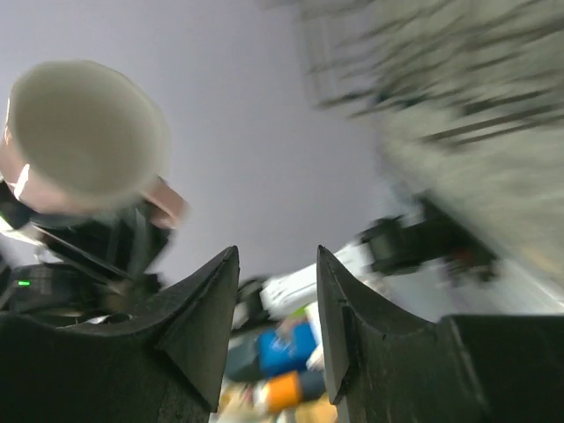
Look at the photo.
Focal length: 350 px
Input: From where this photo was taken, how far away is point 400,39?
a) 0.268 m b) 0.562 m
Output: b
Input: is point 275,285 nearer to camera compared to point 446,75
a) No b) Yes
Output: a
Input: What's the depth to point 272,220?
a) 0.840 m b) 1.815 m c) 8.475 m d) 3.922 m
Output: a
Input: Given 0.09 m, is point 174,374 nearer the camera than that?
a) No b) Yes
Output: b
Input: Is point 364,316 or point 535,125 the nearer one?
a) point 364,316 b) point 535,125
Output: a
